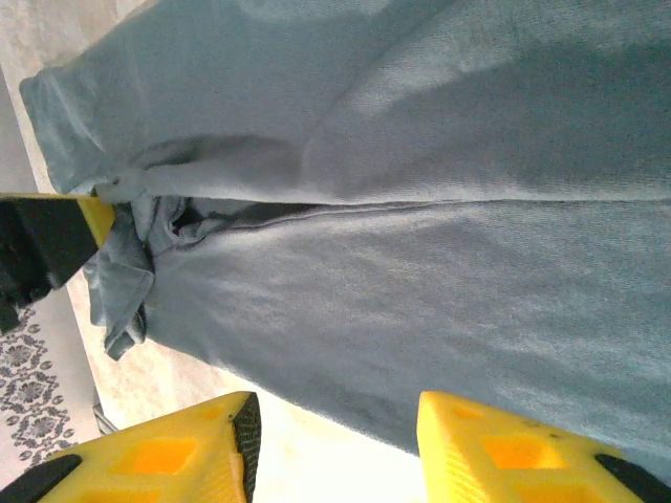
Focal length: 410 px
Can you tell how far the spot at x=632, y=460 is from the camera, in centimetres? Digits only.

13.8

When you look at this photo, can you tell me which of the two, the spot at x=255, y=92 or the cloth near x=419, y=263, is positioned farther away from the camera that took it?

spot at x=255, y=92

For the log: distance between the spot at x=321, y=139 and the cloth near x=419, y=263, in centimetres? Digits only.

7.2

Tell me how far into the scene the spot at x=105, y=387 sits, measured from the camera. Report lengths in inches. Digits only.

22.4

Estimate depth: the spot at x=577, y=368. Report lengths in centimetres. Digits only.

14.1

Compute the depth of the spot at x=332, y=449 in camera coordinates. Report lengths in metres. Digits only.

0.250

